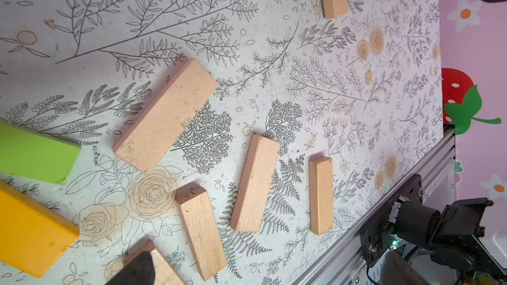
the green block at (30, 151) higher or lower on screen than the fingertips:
Higher
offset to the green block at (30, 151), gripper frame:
Left 143 mm, up 7 mm and forward 61 mm
